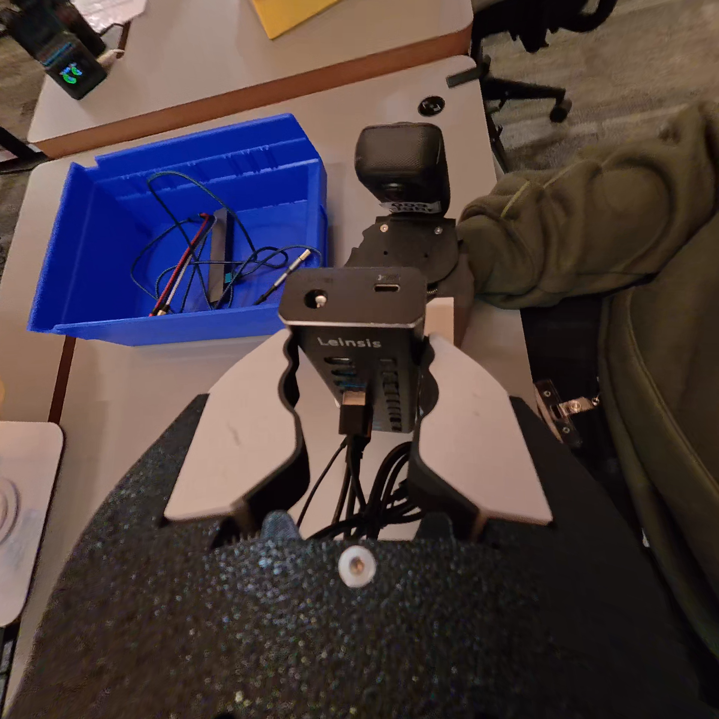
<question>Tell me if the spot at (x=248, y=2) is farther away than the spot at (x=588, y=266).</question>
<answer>Yes</answer>
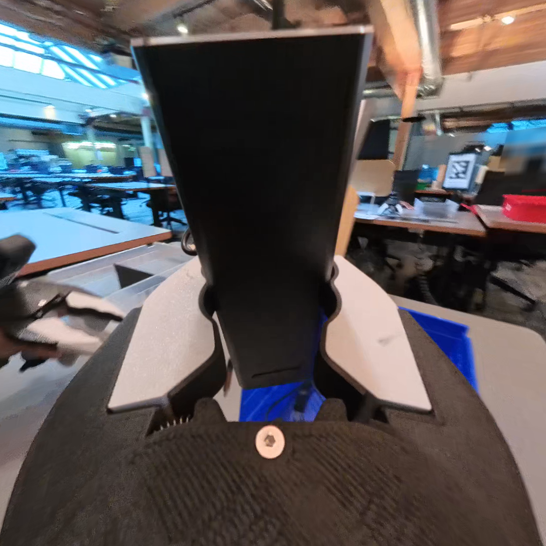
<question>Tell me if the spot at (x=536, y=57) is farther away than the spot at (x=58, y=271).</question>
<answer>Yes</answer>
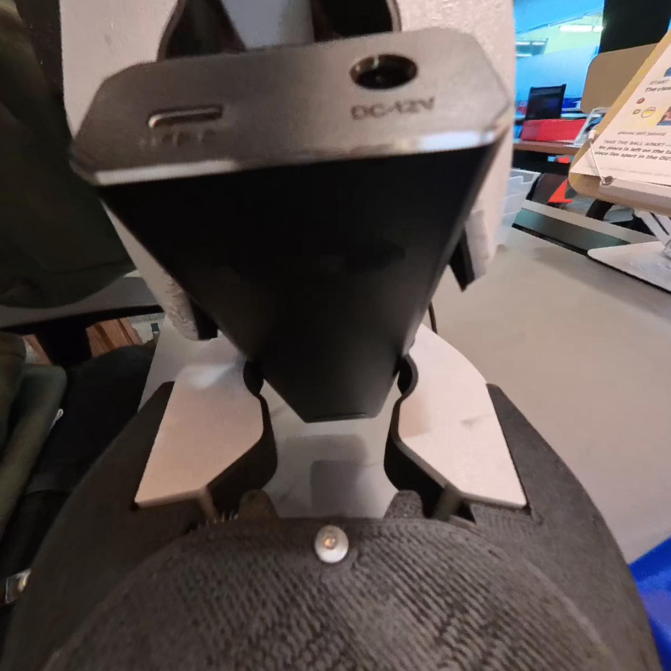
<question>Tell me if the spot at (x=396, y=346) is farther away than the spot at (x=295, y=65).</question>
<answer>Yes</answer>
